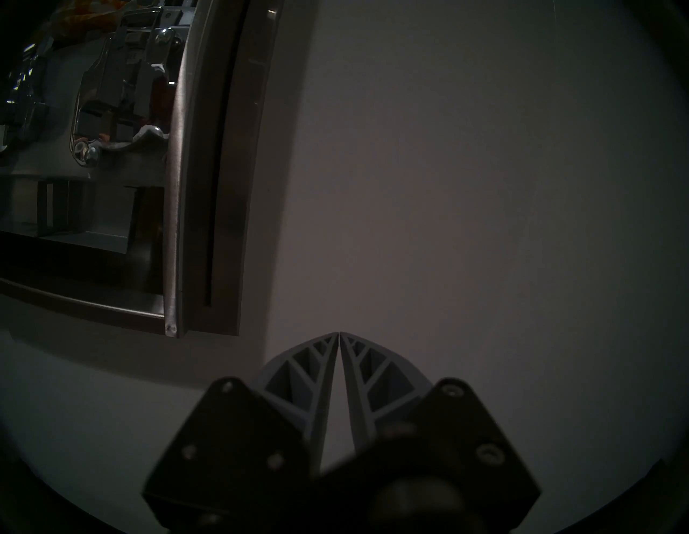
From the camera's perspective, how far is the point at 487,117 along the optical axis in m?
0.205

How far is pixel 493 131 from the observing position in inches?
8.20

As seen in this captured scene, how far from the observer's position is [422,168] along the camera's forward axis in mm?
210

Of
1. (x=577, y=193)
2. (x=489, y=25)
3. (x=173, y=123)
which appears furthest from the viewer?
(x=577, y=193)

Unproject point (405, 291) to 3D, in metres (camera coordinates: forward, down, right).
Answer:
(0.233, 0.024, 0.058)

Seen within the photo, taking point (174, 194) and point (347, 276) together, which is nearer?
point (174, 194)

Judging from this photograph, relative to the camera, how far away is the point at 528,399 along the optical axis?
0.906 feet

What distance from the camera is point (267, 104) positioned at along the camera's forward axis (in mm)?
188

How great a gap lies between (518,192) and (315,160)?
0.605ft

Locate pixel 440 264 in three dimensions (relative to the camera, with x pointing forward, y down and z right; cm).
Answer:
(23.0, -0.1, 8.9)

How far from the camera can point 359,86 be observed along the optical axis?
0.629 ft

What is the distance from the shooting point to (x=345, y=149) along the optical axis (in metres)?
0.202

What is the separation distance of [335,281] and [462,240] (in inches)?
4.68

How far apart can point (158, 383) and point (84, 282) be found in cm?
12.2

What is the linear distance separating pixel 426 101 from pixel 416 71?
0.026m

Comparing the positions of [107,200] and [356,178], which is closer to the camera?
[107,200]

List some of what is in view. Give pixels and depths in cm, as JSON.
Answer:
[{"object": "bare wall", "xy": [466, 186], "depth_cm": 21.7}]

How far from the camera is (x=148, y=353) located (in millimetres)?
215
